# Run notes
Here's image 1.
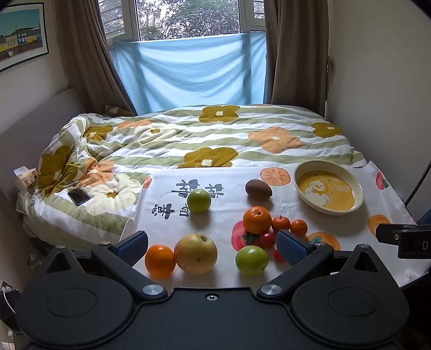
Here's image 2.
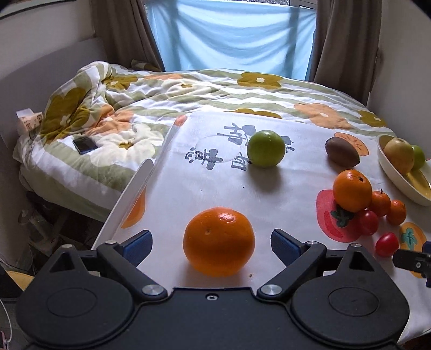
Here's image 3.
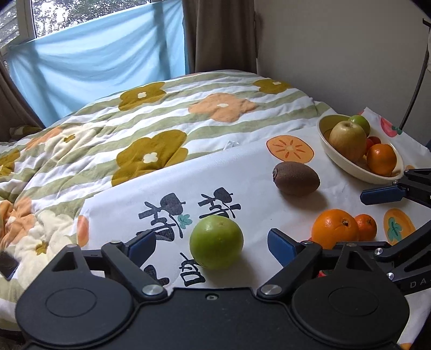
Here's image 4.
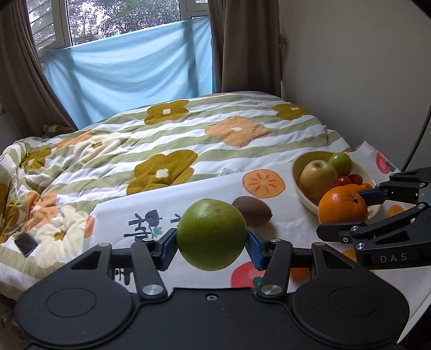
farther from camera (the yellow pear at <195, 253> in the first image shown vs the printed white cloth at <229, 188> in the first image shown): the printed white cloth
